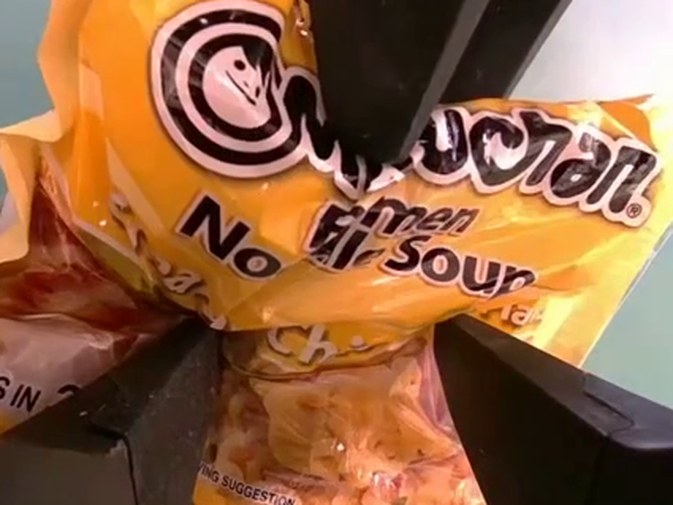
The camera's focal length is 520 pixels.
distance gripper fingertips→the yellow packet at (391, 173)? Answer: 4.3 cm.
